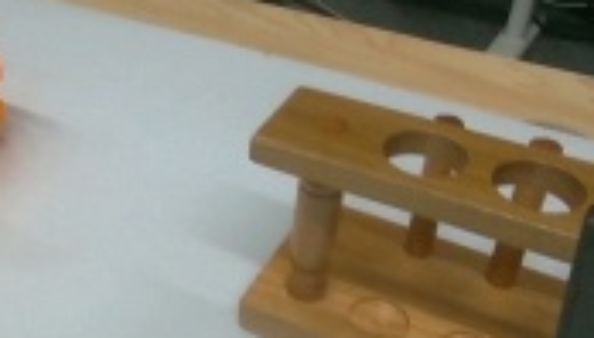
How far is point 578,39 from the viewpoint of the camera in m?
1.822

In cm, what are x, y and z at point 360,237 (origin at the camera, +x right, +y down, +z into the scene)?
(2.2, 2.6, 29.3)

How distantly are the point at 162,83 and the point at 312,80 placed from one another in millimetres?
81

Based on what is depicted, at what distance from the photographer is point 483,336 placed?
26.0cm

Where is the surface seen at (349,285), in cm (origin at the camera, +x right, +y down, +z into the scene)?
(1.7, 4.1, 27.3)

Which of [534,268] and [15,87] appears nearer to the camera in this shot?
[534,268]

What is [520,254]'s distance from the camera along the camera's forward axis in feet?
0.887

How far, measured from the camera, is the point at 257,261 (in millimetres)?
300

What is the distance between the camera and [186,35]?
1.470 feet

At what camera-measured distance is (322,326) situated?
0.257 metres

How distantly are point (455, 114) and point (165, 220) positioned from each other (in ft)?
0.536

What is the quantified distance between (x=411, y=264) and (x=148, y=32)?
24.2 cm

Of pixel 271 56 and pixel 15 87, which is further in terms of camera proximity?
pixel 271 56

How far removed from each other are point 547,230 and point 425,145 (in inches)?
1.75

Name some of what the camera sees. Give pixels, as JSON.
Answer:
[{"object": "wooden rack", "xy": [500, 247]}]

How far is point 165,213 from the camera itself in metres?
0.319

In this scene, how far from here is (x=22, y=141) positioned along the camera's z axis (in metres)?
0.352

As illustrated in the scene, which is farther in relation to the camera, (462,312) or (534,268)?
(534,268)
